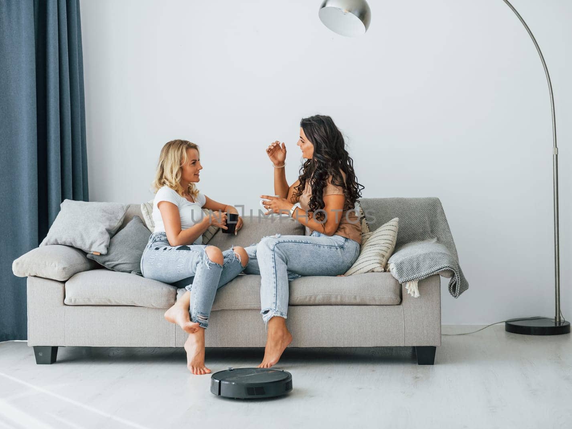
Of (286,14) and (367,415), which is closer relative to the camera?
(367,415)

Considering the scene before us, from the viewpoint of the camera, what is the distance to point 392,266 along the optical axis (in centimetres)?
261

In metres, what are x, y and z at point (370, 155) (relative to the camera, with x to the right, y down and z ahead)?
(0.51, -0.36, 3.75)

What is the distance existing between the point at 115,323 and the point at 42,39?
186 centimetres

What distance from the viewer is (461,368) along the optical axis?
8.46ft

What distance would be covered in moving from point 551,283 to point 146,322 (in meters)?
2.36

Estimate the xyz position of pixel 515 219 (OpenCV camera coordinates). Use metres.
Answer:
(1.35, 0.03, 3.65)

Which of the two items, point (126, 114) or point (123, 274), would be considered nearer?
point (123, 274)

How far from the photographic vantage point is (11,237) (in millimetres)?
3319

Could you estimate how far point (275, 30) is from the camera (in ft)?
12.5

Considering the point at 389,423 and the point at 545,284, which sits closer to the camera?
the point at 389,423

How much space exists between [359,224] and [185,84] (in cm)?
161

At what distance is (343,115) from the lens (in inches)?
148

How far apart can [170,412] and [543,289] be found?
2.51 meters

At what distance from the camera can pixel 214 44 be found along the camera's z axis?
385cm

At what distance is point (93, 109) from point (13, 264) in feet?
4.85

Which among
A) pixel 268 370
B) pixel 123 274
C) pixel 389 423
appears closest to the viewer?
pixel 389 423

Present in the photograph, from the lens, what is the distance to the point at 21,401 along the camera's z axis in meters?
2.15

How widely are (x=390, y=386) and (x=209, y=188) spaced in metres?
1.95

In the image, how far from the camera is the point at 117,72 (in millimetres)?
3913

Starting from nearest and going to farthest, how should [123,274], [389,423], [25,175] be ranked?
[389,423]
[123,274]
[25,175]

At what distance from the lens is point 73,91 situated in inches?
147

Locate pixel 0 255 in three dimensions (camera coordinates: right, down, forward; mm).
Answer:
(-1511, 215, 3272)
